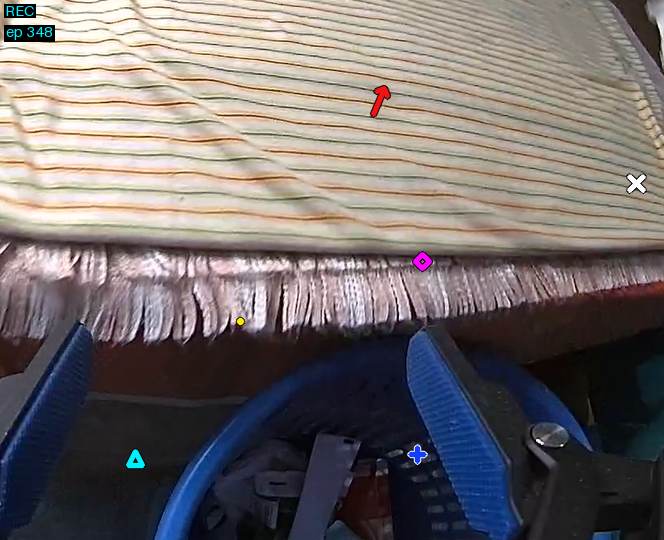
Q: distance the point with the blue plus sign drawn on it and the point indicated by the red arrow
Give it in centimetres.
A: roughly 28.4 cm
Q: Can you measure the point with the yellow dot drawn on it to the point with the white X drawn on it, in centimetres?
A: roughly 29.4 cm
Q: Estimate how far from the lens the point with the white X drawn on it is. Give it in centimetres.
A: roughly 31.4 cm
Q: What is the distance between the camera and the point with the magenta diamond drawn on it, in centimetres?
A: roughly 22.1 cm
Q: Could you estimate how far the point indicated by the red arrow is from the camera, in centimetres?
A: roughly 25.7 cm
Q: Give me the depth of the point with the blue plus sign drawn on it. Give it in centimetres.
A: roughly 39.4 cm
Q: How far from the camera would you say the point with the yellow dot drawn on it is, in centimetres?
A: roughly 18.2 cm
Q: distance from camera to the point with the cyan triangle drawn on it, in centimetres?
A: roughly 40.9 cm
